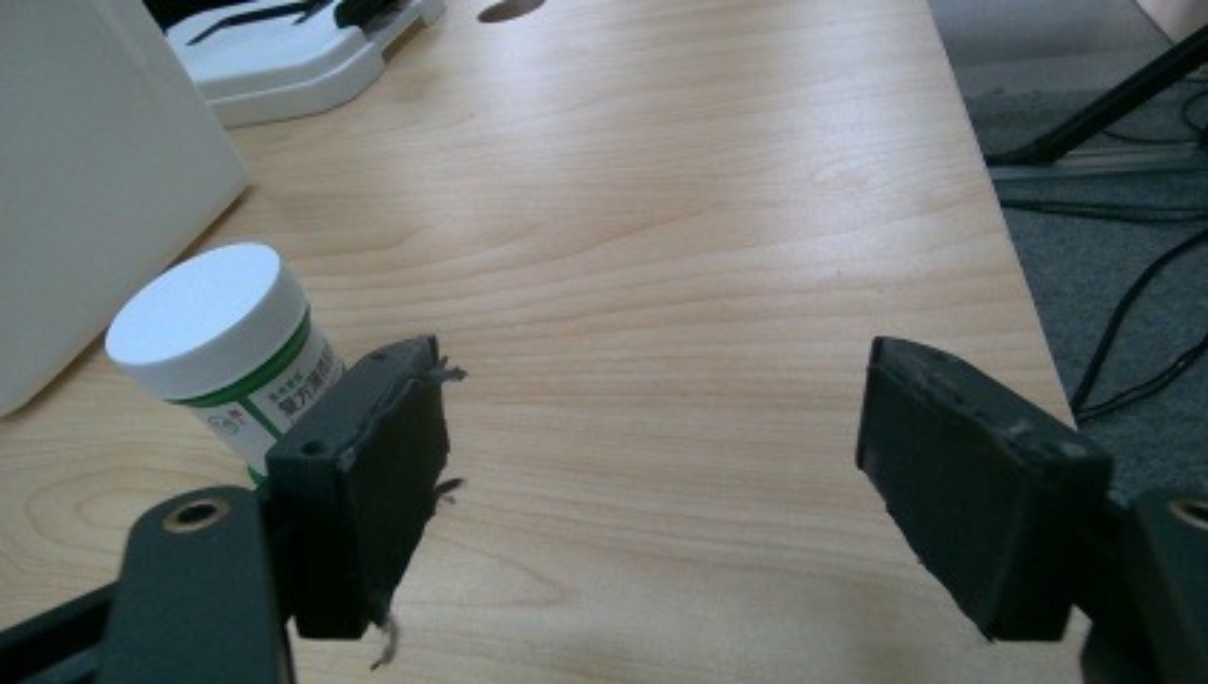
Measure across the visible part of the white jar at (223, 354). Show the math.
Physical span ≈ 3.4 cm
Edge pixels: (185, 402), (289, 274)
Span in the image = √((289 − 185)² + (402 − 274)²) = 165 px
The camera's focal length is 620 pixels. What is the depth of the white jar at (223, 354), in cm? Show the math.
Depth = focal length × physical span / span in the image = 620 × 3.4 / 165 = 12.8 cm
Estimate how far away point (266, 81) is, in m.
0.348
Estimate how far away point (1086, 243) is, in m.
0.985
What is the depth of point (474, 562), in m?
0.136
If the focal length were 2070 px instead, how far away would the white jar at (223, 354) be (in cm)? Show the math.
Depth = focal length × physical span / span in the image = 2070 × 3.4 / 165 = 42.7 cm
